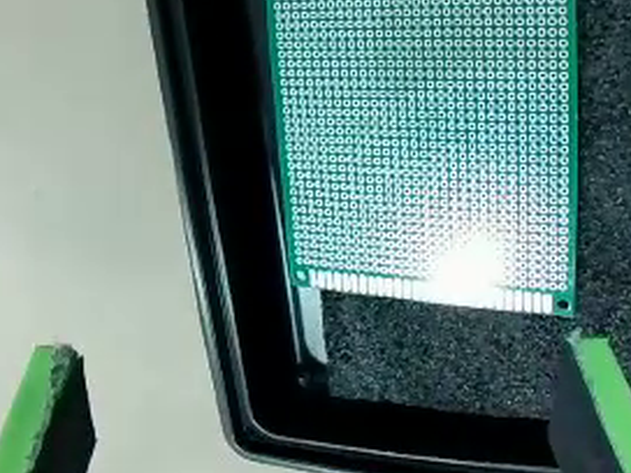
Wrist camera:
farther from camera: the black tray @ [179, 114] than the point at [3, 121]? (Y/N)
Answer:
N
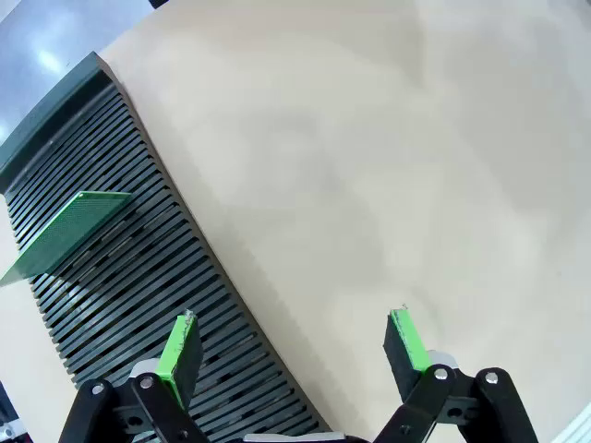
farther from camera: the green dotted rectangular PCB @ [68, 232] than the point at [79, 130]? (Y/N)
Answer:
N
